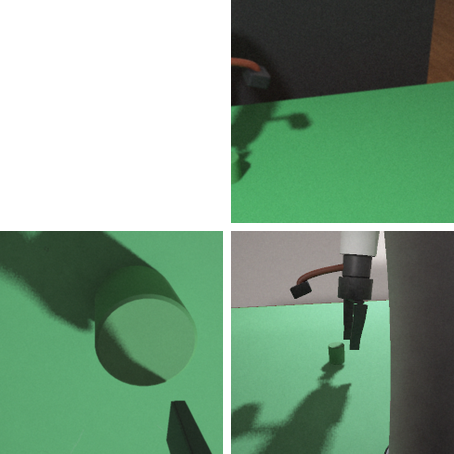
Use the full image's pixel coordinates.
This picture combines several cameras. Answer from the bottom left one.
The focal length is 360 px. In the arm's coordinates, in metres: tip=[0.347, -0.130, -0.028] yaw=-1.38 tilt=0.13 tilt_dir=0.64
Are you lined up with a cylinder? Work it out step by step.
Cylinder: pixel (142, 328)
Spot straight below the gripper: (83, 356)
Offset right in the image ≈ 0.026 m
Offset up in the image ≈ 0.039 m
Image right, in the arm's axes = (cos(yaw), sin(yaw)) = (cos(-1.38), sin(-1.38)) = (0.190, -0.982)
Image up, in the arm's axes = (-sin(yaw), cos(yaw)) = (0.982, 0.190)
Move = offset right * image right + offset up * image up = 0.026 * (0.190, -0.982) + 0.039 * (0.982, 0.190) = (0.043, -0.018) m
New position = tip + move = (0.347, -0.130) + (0.043, -0.018) = (0.390, -0.148) m
Length of the move = sqrt(0.043^2 + (-0.018)^2) = 0.047 m
Lined up (within 0.02 m)? 0.047 >= 0.02, so no
